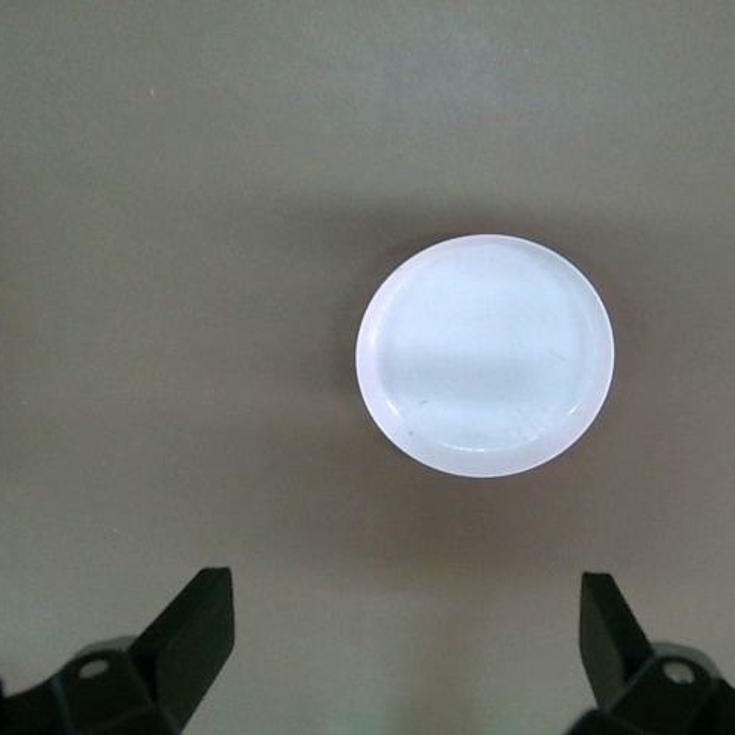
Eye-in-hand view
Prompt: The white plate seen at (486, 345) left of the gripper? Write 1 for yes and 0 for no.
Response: 0

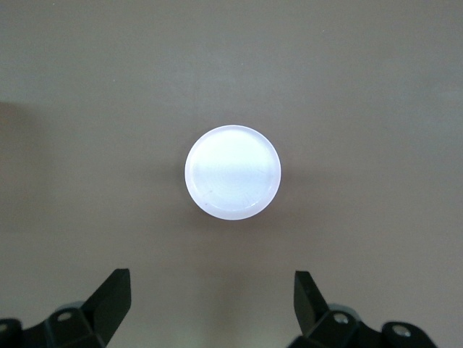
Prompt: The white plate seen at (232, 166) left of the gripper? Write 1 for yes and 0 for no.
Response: 0

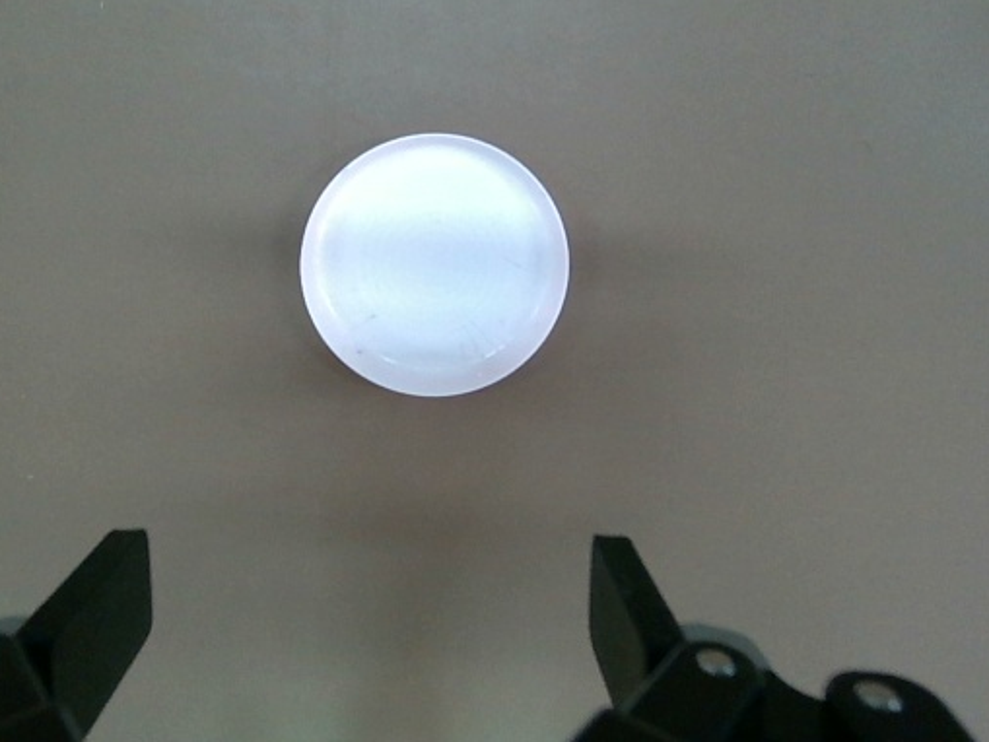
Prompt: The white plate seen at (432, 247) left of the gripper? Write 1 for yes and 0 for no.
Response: 0

